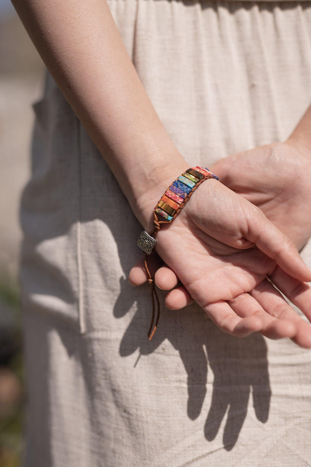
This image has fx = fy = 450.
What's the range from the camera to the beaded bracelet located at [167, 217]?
328 millimetres
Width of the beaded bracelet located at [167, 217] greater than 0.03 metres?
No
